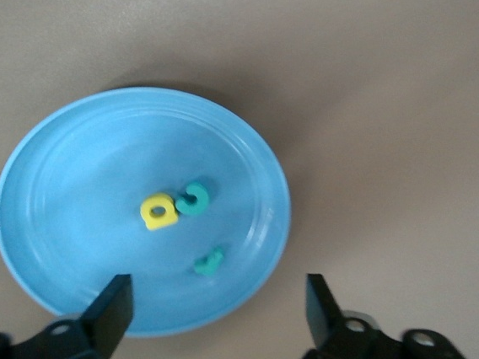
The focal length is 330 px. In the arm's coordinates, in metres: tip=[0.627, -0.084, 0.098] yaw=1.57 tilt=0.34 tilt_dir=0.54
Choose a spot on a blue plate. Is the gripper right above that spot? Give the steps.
Blue plate: pixel (78, 178)
Going straight down, the gripper lands at: (205, 204)
Error right in the image ~ -0.085 m
Error up in the image ~ 0.027 m
Image right, in the arm's axes = (cos(yaw), sin(yaw)) = (cos(1.57), sin(1.57)) = (0.001, 1.000)
Image up, in the arm's axes = (-sin(yaw), cos(yaw)) = (-1.000, 0.001)
Move = error right * image right + error up * image up = -0.085 * (0.001, 1.000) + 0.027 * (-1.000, 0.001) = (-0.027, -0.085) m
Target = tip + move = (0.627, -0.084) + (-0.027, -0.085) = (0.600, -0.169) m
Length of the move = sqrt((-0.027)**2 + (-0.085)**2) = 0.089 m
Lined up (within 0.02 m)? 0.089 >= 0.02, so no
